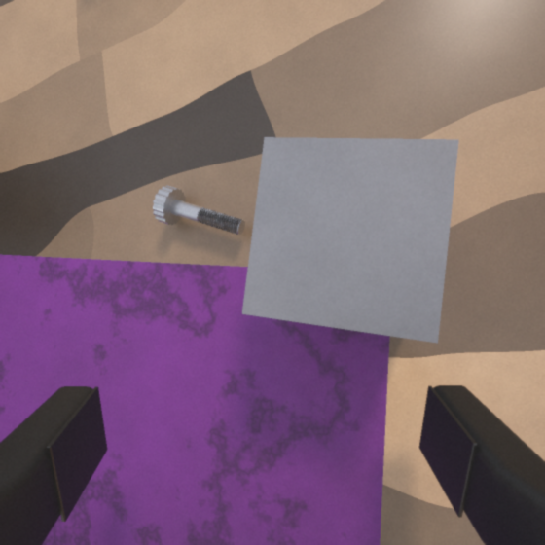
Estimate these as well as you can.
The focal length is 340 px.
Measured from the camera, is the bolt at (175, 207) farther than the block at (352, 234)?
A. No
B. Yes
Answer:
B
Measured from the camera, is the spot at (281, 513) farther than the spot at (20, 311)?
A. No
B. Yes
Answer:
A
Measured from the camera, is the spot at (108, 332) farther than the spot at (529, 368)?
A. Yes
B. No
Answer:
A
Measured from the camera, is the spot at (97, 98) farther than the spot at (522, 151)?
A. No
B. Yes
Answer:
B
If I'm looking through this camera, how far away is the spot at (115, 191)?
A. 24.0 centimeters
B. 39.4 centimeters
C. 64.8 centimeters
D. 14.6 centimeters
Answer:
D
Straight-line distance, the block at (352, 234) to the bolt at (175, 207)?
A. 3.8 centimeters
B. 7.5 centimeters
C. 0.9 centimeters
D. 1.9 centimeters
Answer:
B
